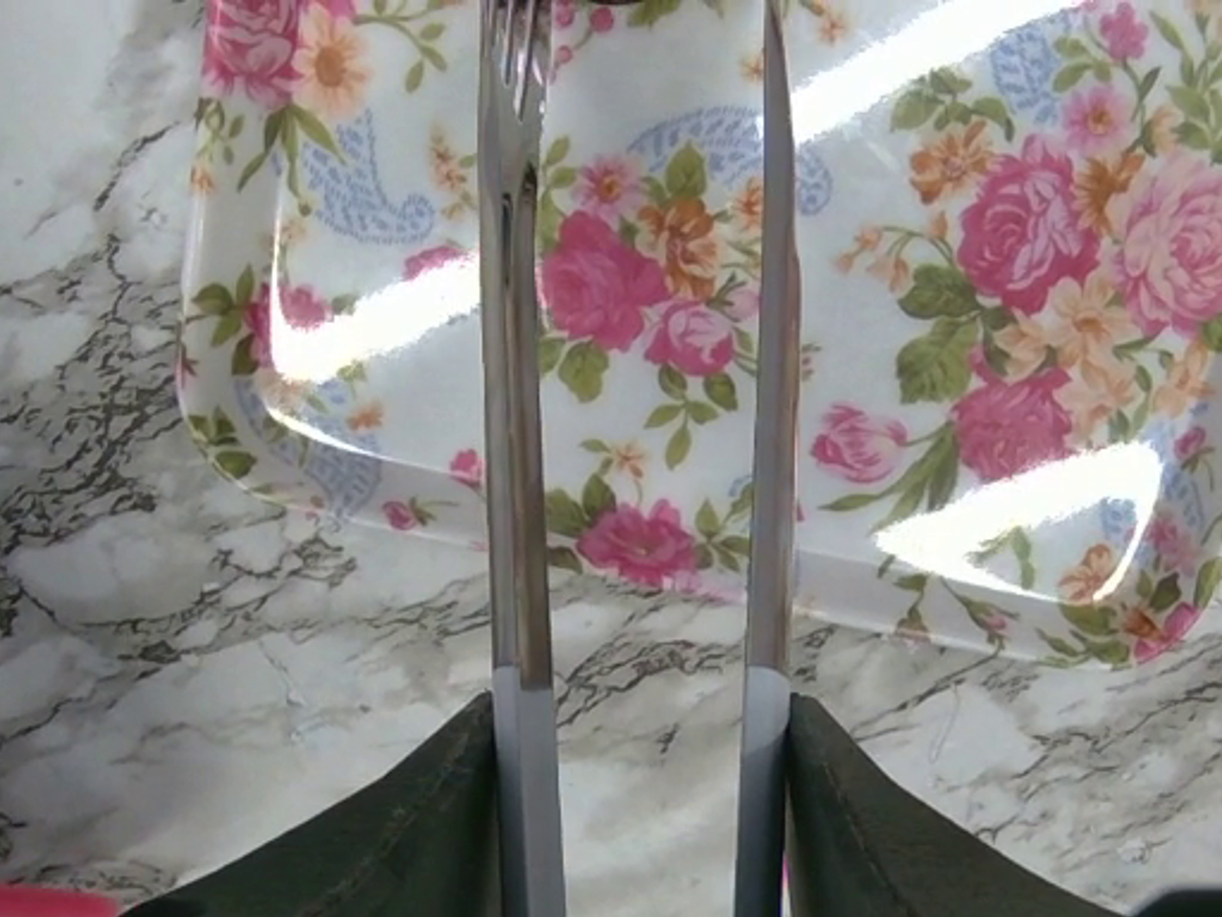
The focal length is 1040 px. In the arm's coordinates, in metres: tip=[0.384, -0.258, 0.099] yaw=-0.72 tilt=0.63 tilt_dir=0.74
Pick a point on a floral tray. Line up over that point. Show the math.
Floral tray: at (1084, 165)
Spot straight below the gripper: (629, 582)
Offset right in the image ≈ 0.092 m
Offset up in the image ≈ 0.086 m
Image right, in the arm's axes = (cos(yaw), sin(yaw)) = (cos(-0.72), sin(-0.72)) = (0.752, -0.659)
Image up, in the arm's axes = (-sin(yaw), cos(yaw)) = (0.659, 0.752)
Move = offset right × image right + offset up × image up = 0.092 × (0.752, -0.659) + 0.086 × (0.659, 0.752) = (0.126, 0.004) m
Goal = tip + move = (0.384, -0.258) + (0.126, 0.004) = (0.510, -0.254) m
Distance to move = √(0.126² + 0.004²) = 0.126 m
Lined up before moving (within 0.02 m)? 0.126 ≥ 0.02, so no
